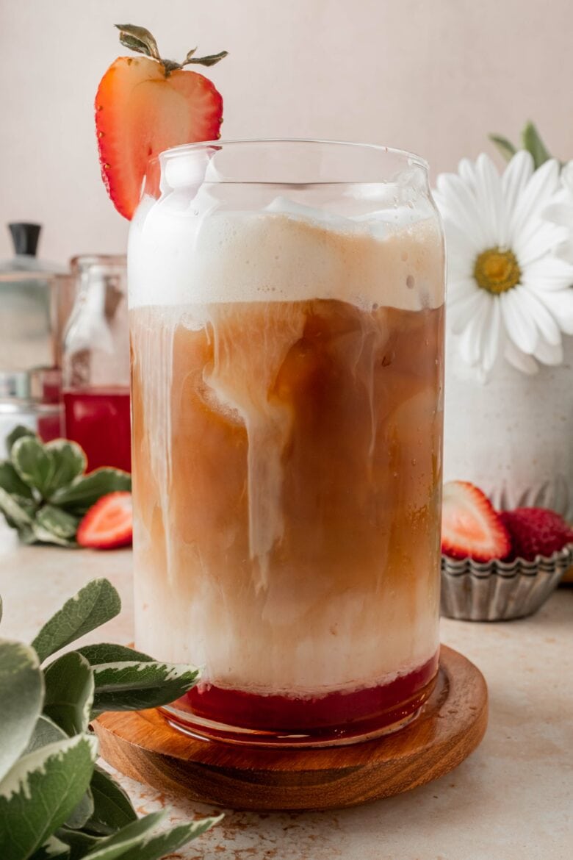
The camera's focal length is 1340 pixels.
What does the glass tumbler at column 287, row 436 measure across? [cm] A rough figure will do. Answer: 7 centimeters
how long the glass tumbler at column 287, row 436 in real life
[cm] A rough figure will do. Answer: 14 centimeters
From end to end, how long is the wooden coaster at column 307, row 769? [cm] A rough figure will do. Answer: 8 centimeters
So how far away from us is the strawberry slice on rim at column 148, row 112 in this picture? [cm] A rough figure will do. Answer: 33 centimeters
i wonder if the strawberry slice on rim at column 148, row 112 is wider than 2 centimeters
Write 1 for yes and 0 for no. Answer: 1
